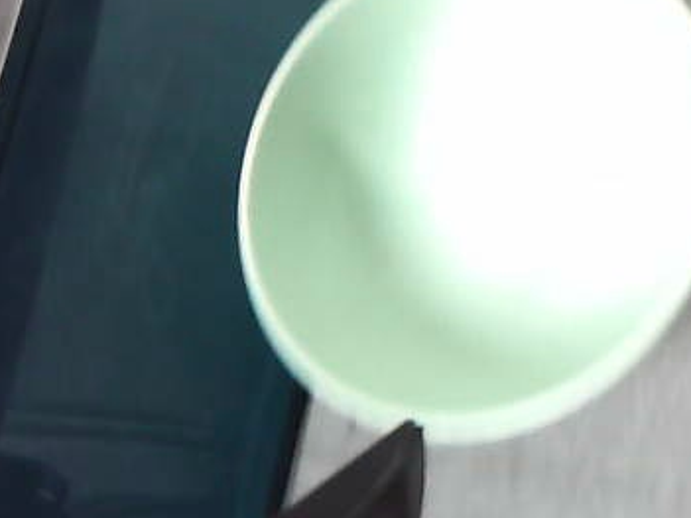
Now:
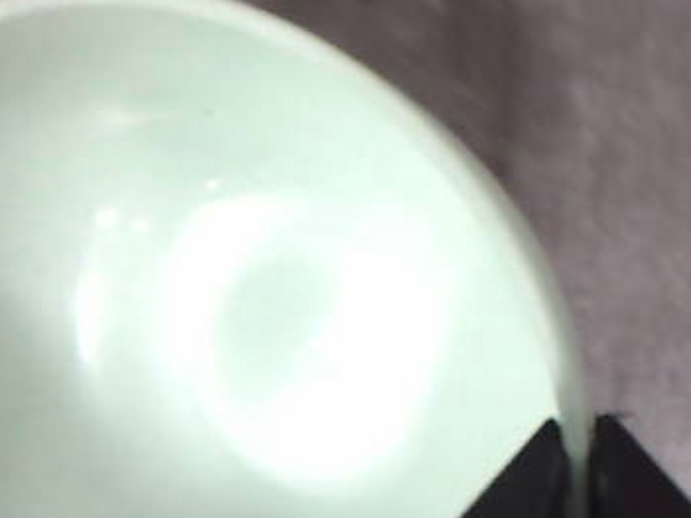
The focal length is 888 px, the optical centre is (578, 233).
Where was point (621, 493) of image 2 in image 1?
on the gripper
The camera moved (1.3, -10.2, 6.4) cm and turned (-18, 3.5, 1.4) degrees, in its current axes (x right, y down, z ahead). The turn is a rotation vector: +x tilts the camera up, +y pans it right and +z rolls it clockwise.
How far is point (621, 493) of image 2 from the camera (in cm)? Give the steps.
Same point in image 1: it moves with the camera, so can't triangulate
Estimated depth ≈ 10.0 cm
